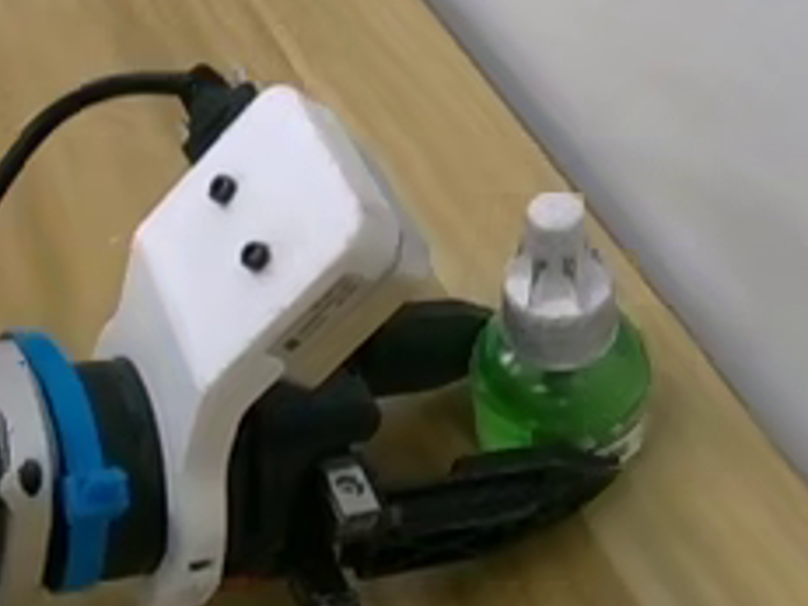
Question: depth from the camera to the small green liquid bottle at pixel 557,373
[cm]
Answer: about 32 cm

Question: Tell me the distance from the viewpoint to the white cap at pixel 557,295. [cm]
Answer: about 31 cm

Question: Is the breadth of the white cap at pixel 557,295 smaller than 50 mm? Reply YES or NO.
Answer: YES

